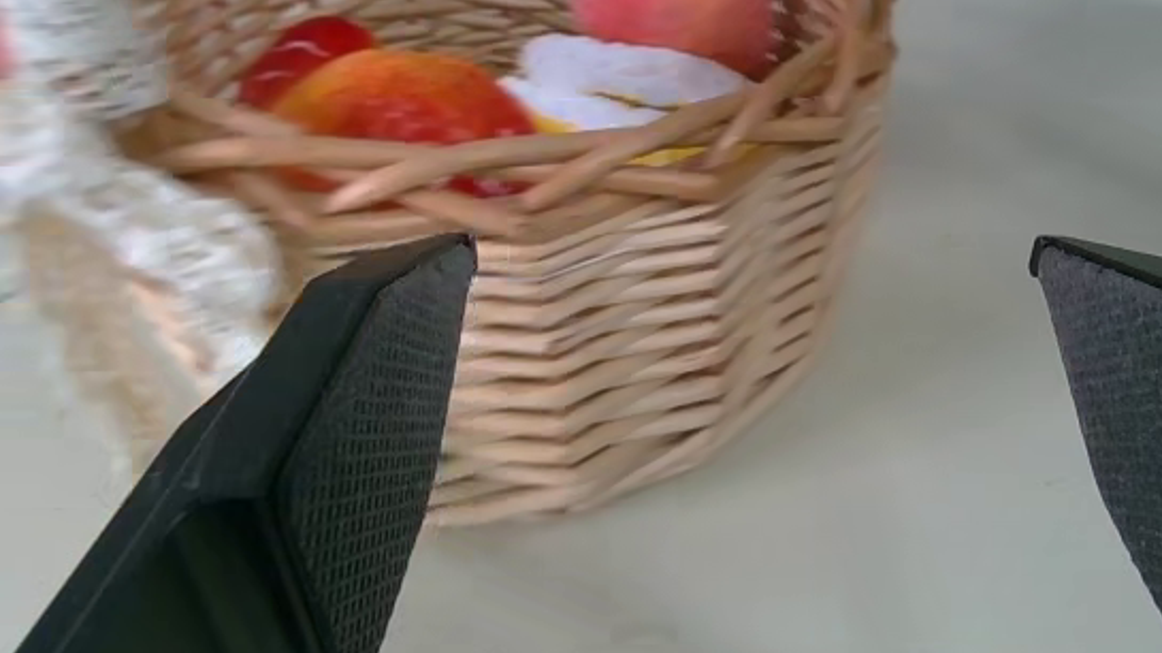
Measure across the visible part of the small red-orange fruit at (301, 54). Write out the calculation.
True size ≈ 4.1 cm
Edges: (240, 95), (350, 23)
Apparent size = √((350 - 240)² + (95 - 23)²) = 131 px
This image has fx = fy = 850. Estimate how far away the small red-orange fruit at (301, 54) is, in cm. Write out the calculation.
Depth = focal length · true size / apparent size = 850 · 4.1 / 131 = 26.6 cm
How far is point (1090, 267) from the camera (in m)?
0.09
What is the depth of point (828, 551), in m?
0.19
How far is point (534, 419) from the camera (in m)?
0.17
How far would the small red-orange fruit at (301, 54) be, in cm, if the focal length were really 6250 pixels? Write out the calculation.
Depth = focal length · true size / apparent size = 6250 · 4.1 / 131 = 195.6 cm
